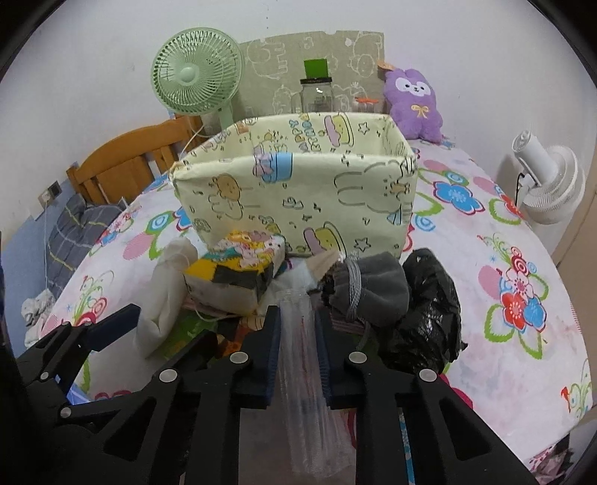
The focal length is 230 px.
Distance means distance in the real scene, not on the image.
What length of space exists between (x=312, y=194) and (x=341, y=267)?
5.4cm

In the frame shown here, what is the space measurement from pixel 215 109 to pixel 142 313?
470mm

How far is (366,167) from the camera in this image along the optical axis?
0.130 m

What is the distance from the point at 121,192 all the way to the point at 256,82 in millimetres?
776

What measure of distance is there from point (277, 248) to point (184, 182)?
9.4 centimetres

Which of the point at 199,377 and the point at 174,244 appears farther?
the point at 174,244

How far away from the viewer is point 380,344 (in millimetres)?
129

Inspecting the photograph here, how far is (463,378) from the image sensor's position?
111 millimetres

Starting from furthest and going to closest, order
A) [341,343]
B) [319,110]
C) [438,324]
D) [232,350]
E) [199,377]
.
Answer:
[319,110] → [232,350] → [438,324] → [341,343] → [199,377]

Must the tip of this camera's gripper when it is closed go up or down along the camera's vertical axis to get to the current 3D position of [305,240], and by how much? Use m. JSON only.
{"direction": "up", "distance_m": 0.049}

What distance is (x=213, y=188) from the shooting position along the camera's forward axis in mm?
166

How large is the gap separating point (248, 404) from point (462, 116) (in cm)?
78.8

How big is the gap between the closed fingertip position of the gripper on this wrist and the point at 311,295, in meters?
0.039

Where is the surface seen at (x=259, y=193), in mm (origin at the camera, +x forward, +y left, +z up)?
(162, 27, 45)

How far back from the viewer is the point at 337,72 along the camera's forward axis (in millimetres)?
461

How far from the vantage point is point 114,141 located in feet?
2.021

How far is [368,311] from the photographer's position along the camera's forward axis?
5.42 inches

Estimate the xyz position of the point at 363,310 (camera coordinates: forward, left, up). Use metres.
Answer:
(0.138, -0.042, -0.034)

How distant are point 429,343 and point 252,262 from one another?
4.97 inches

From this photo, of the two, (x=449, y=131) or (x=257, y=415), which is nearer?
(x=257, y=415)

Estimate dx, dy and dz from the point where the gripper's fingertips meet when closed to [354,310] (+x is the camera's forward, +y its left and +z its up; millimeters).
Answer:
(10, -35, 2)

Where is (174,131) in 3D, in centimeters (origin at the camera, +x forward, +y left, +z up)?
(59.0, 39.6, 40.3)

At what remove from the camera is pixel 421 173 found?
30.5 centimetres

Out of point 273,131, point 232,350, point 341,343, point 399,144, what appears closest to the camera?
point 341,343

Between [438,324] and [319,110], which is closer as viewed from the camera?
[438,324]

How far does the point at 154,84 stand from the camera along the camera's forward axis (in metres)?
0.331

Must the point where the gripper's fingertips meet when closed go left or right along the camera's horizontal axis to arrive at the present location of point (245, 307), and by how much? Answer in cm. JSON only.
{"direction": "left", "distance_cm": 3.3}
